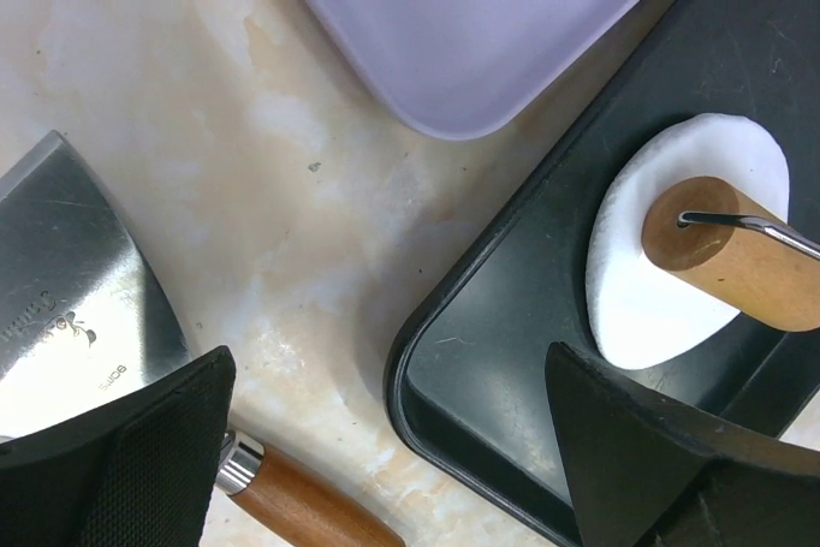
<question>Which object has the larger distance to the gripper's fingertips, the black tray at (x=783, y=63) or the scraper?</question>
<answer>black tray</answer>
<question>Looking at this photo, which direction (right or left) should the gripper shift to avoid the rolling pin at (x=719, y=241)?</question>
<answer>left</answer>
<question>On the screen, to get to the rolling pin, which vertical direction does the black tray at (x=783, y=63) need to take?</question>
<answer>down</answer>
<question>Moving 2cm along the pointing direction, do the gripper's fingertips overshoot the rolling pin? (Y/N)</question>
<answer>N</answer>
